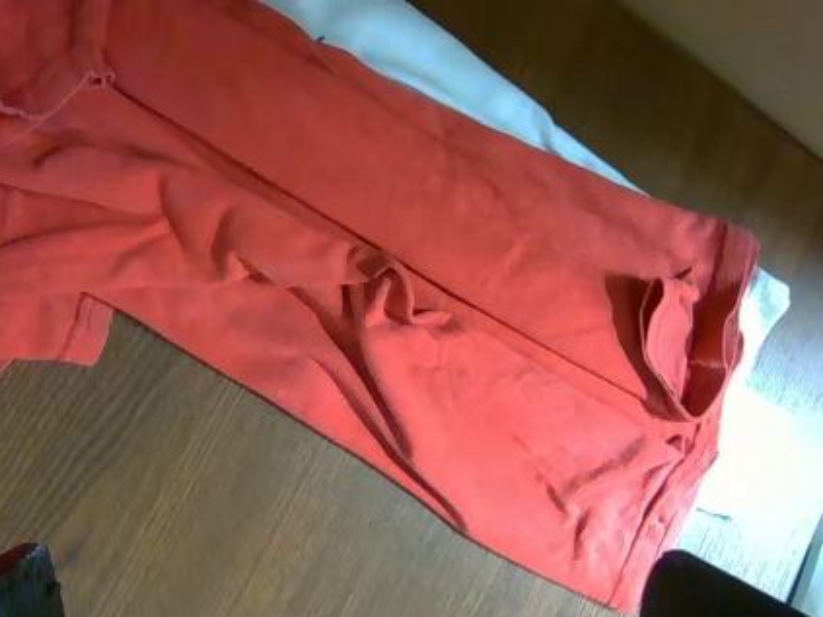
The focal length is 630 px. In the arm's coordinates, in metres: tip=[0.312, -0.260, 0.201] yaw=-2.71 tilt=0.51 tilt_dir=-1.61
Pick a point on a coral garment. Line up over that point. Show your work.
Coral garment: at (55, 162)
Spot straight below the gripper: (242, 428)
Gap right in the picture ≈ -0.083 m
Gap up in the picture ≈ 0.117 m
Picture right, in the arm's axes = (cos(yaw), sin(yaw)) = (cos(-2.71), sin(-2.71)) = (-0.908, -0.418)
Picture up, in the arm's axes = (-sin(yaw), cos(yaw)) = (0.418, -0.908)
Move = gap right * picture right + gap up * picture up = -0.083 * (-0.908, -0.418) + 0.117 * (0.418, -0.908) = (0.124, -0.072) m
Target = tip + move = (0.312, -0.260) + (0.124, -0.072) = (0.436, -0.332) m
Length of the move = sqrt(0.124^2 + (-0.072)^2) = 0.143 m
Lined up to begin with (within 0.02 m)? 0.143 >= 0.02, so no
